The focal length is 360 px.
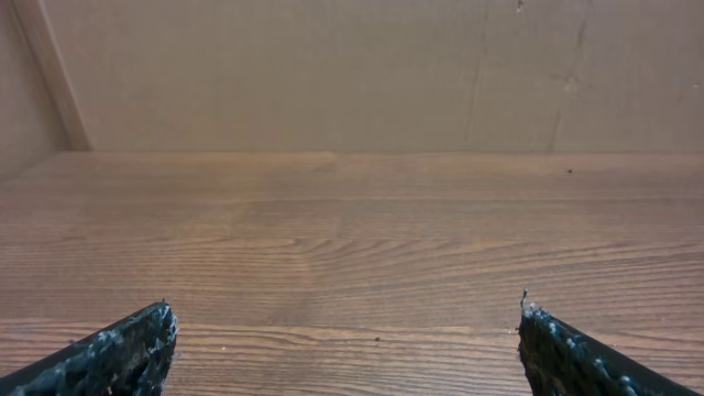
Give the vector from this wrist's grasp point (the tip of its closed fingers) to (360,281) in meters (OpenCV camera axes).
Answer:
(0.008, 0.045, 0.250)

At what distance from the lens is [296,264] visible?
36.7 centimetres

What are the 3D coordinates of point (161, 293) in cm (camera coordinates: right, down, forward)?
(-18.1, 8.9, 33.4)

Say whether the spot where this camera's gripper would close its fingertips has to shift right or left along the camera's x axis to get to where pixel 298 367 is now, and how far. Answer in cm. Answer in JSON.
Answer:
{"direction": "left", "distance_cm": 4.0}

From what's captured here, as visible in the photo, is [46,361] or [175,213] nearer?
[46,361]

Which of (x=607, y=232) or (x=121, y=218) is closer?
(x=607, y=232)

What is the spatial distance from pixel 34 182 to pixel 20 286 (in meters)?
0.273

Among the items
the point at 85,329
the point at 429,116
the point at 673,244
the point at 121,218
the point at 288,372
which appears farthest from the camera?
the point at 429,116

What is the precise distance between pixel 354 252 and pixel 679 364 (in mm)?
278

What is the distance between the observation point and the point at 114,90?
1.925ft

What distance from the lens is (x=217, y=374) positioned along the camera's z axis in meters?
0.263

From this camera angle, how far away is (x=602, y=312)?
307 mm

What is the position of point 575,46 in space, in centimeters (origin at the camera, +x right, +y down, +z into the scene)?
(33.4, -22.9, 53.1)

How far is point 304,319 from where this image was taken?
0.306 metres

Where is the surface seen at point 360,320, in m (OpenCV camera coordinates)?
(0.006, 0.104, 0.304)

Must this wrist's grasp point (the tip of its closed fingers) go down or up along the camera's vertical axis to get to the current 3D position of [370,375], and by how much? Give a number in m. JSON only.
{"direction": "down", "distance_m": 0.096}

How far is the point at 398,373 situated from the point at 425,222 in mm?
202

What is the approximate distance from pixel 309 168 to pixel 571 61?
434 mm

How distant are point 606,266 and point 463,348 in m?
0.193

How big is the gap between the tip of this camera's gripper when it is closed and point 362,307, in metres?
0.230

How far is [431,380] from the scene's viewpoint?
25.8 centimetres

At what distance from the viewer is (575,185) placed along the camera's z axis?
50.3cm

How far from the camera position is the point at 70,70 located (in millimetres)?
574

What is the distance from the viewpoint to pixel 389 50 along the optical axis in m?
0.541

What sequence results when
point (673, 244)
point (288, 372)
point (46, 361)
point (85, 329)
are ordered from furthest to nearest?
point (673, 244) → point (85, 329) → point (288, 372) → point (46, 361)

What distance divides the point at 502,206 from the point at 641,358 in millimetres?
222

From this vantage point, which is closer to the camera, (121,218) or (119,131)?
(121,218)
